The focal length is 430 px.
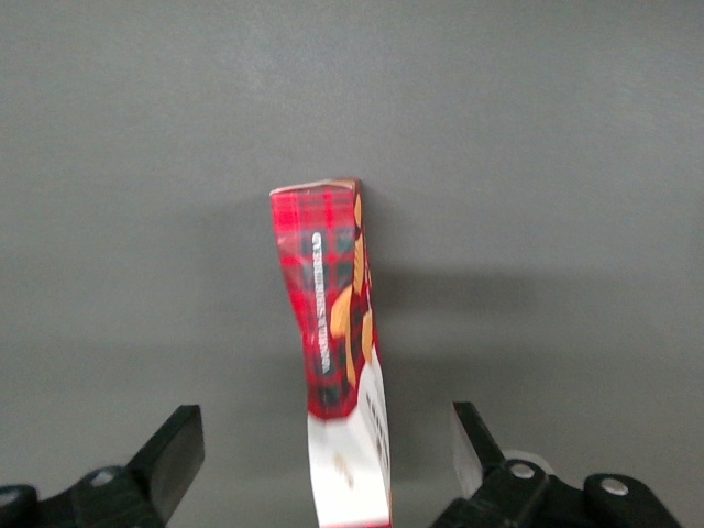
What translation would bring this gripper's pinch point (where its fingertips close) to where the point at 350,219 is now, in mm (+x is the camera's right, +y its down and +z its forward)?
(10, -79, 62)

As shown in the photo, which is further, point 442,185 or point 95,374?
point 95,374

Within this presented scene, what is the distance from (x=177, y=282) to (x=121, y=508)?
0.249 m

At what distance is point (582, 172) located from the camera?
30.3 centimetres

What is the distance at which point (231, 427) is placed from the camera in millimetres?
344

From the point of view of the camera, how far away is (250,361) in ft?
1.090

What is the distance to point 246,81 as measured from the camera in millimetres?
292

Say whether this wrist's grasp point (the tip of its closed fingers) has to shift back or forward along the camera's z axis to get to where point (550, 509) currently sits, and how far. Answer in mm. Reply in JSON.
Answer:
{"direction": "back", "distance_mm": 67}

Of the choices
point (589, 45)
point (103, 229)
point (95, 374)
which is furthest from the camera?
point (95, 374)

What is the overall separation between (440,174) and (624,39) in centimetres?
15.0

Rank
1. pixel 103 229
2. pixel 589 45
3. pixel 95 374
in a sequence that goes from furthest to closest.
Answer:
pixel 95 374 → pixel 103 229 → pixel 589 45

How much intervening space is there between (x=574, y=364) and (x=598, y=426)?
5.9cm

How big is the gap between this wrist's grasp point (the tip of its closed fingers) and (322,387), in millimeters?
68

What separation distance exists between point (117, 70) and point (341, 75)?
15.4 cm

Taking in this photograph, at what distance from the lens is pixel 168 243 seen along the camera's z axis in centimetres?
31.4

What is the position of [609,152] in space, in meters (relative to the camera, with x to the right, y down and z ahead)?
(0.181, -0.083, 0.301)

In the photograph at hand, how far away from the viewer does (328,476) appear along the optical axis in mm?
238

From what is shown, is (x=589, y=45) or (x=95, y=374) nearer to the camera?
(x=589, y=45)

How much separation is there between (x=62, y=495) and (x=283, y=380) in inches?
9.13

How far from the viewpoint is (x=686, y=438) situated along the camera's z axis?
34.5 centimetres

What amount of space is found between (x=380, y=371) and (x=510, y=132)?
0.193 meters

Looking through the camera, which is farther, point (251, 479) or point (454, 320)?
point (251, 479)

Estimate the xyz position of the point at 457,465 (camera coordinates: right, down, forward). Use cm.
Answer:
(3.3, 6.3, 13.6)

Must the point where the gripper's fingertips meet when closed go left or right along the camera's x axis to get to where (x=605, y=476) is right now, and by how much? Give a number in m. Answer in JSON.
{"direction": "right", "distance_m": 0.070}

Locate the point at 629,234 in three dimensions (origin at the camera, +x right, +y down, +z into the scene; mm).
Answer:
(202, -26, 312)

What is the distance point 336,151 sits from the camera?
0.301 m

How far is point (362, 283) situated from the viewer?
271mm
